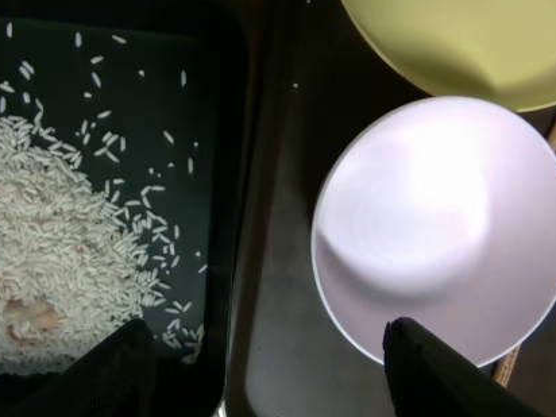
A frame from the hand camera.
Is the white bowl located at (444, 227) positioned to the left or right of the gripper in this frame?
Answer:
Going by the photo, right.
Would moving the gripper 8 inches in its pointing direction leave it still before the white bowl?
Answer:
no
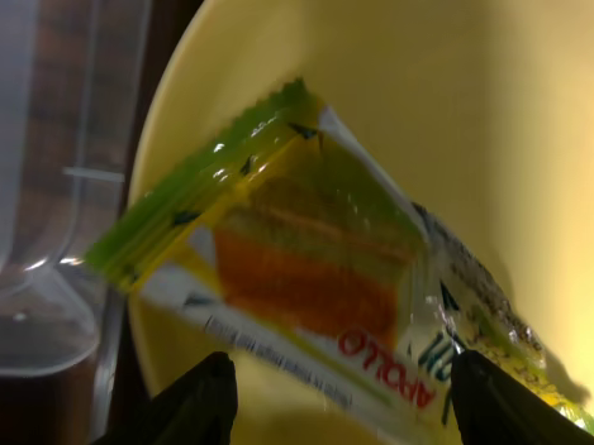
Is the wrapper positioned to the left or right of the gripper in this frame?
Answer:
Going by the photo, left.
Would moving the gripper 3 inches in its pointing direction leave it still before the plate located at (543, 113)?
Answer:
no
